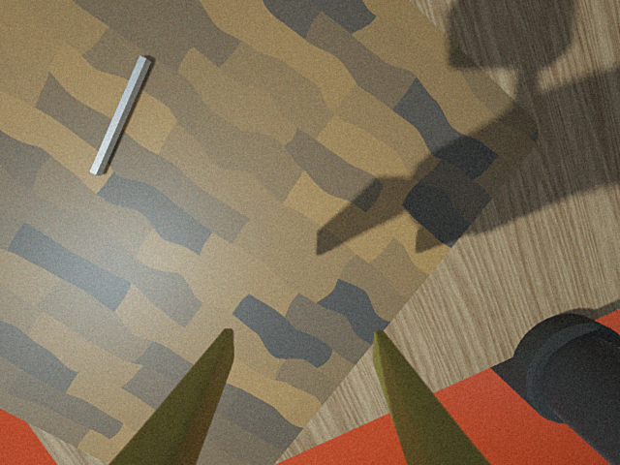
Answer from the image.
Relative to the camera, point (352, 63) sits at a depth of 0.229m.
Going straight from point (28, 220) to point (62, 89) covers 0.092m.
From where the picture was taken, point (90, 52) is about 0.215m away.
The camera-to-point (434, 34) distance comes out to 0.230m.
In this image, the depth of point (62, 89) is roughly 0.217m.
